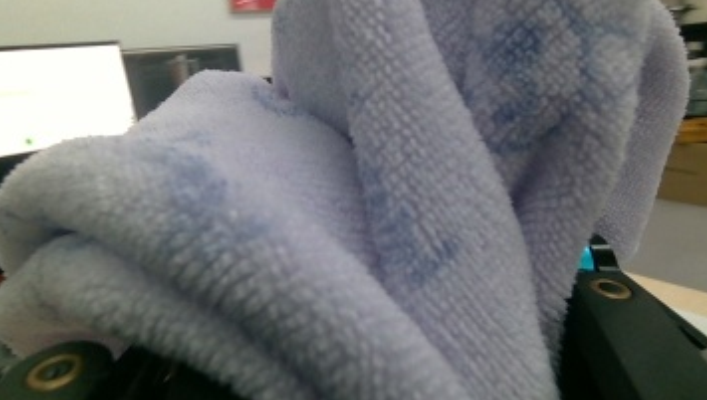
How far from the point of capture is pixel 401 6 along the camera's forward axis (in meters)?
0.06

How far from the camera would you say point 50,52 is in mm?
1405

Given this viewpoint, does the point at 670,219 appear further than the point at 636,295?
Yes

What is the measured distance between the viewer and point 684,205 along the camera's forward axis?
2504 mm

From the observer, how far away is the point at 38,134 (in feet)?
4.68

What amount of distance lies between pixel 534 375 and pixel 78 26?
346.3 centimetres

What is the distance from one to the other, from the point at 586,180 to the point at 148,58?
73.94 inches

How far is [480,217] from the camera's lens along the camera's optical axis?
6.4 cm

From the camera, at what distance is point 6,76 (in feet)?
4.42

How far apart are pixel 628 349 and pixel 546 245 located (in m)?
0.02

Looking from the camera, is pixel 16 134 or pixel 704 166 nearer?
pixel 16 134

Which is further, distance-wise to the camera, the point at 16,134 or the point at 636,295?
the point at 16,134

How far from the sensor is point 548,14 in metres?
0.06

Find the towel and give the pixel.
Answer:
[351,203]

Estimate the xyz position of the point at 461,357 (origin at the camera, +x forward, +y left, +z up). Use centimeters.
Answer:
(6.1, -1.5, -2.2)

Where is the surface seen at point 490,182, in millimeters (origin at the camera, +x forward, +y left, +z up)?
(65, -21, 3)

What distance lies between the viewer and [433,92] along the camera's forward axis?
64 millimetres

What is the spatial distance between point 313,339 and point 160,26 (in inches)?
140.99
